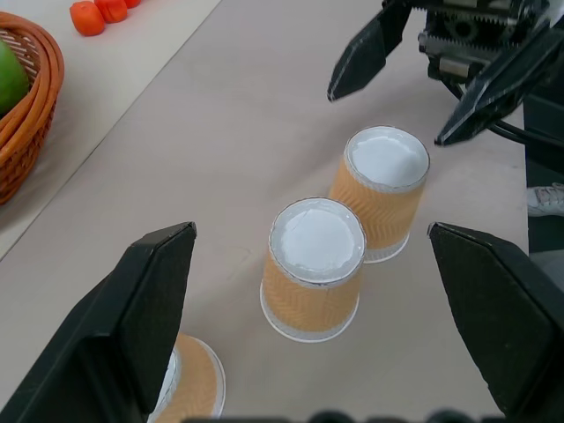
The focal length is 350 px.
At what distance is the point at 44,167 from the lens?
0.320 m

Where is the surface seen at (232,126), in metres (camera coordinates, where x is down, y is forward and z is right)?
(-0.086, 0.343, -0.048)

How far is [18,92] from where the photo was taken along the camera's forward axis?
0.312 meters

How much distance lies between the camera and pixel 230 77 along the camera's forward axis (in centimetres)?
38.5

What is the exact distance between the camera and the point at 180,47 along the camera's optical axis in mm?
419

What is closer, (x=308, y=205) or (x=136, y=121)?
(x=308, y=205)

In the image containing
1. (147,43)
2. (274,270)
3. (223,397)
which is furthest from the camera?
(147,43)

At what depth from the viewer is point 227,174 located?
1.023ft

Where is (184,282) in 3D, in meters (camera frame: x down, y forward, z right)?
(0.018, 0.091, -0.025)

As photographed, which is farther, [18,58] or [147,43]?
[147,43]

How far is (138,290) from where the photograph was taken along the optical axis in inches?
2.54

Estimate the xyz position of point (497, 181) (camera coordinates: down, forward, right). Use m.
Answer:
(-0.028, 0.300, 0.189)

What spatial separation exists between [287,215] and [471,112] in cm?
10.1

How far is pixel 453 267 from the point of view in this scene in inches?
3.54

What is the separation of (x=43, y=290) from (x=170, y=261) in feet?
0.778

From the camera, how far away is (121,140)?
0.337m

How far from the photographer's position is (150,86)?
1.247 feet

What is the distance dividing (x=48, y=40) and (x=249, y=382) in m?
0.341

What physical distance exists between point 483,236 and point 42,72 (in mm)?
331

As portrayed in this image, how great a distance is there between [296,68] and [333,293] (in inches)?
11.48

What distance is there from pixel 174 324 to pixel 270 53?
390 mm

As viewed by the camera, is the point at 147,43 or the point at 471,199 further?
the point at 147,43

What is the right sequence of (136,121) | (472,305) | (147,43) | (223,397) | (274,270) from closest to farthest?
1. (472,305)
2. (274,270)
3. (223,397)
4. (136,121)
5. (147,43)
